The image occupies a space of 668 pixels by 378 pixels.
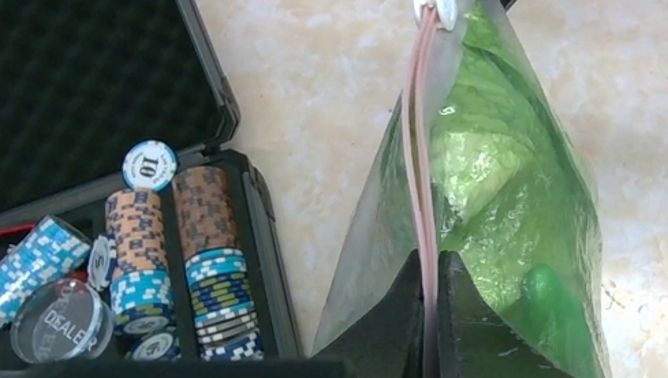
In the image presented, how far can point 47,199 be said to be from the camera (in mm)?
482

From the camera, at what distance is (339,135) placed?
51.0cm

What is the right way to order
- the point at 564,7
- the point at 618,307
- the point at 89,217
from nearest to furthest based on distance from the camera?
1. the point at 618,307
2. the point at 89,217
3. the point at 564,7

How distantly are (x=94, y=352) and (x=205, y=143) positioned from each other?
6.42 inches

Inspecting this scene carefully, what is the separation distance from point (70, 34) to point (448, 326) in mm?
461

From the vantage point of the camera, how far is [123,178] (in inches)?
18.62

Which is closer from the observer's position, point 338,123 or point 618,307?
point 618,307

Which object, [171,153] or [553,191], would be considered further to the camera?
[171,153]

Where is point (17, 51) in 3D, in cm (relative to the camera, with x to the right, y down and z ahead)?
(-23.2, -10.3, 48.3)

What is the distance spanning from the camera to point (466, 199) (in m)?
0.15

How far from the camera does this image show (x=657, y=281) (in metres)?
0.38

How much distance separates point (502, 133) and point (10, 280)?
381 mm

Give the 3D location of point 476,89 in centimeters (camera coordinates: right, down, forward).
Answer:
(4.3, -3.0, 17.2)

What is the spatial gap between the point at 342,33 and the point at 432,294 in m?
0.48

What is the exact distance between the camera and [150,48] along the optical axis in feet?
1.56

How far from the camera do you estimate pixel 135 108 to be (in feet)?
1.59

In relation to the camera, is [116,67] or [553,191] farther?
[116,67]

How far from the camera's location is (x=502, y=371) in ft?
0.25

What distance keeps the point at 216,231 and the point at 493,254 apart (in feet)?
0.95

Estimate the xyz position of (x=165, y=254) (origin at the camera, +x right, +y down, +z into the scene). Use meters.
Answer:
(-0.114, 0.046, 0.436)

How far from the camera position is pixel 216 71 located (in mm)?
480

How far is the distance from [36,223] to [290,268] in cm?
18.6

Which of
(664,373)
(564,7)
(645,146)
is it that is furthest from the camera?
(564,7)
